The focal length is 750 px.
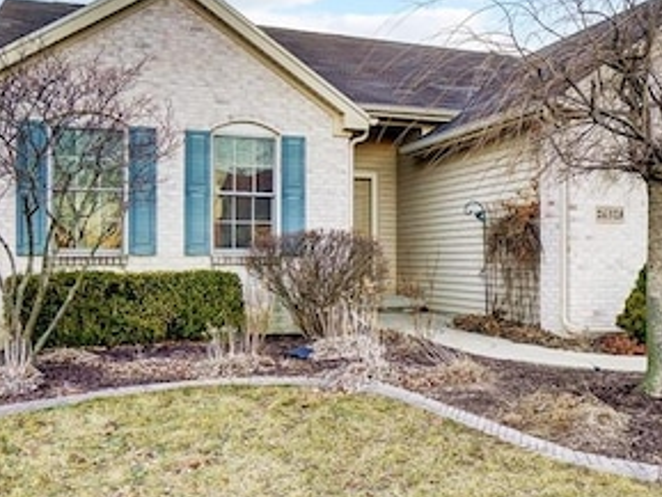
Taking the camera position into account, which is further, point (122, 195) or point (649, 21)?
point (122, 195)

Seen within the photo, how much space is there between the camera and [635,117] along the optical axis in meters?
5.74

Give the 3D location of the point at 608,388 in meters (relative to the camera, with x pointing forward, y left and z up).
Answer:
(6.55, -2.52, -1.27)

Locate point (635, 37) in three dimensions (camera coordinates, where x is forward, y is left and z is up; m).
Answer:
(5.75, -2.44, 1.69)

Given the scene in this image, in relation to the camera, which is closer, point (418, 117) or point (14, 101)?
point (14, 101)

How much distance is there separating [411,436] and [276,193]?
658cm

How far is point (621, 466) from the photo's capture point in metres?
4.60

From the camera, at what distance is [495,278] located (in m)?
12.0

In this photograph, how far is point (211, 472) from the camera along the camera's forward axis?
501 cm

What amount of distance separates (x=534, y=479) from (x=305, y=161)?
782cm

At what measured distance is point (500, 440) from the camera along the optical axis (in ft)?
17.2

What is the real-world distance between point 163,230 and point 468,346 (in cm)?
460

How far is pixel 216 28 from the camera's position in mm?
11368

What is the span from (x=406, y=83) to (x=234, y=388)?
9.01 m

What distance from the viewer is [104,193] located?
10709mm

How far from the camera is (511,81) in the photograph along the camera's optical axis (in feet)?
21.4

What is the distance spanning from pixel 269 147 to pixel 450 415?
21.9 ft

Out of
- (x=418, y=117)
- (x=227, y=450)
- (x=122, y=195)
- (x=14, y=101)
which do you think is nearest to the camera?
(x=227, y=450)

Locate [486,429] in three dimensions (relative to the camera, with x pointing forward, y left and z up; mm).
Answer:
(5457, -1163, -1340)

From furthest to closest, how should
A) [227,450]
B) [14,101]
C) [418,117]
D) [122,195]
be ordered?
[418,117] > [122,195] > [14,101] > [227,450]

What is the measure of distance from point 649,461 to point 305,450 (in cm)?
233

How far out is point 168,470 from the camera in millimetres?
5096

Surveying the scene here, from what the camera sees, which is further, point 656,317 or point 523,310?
point 523,310
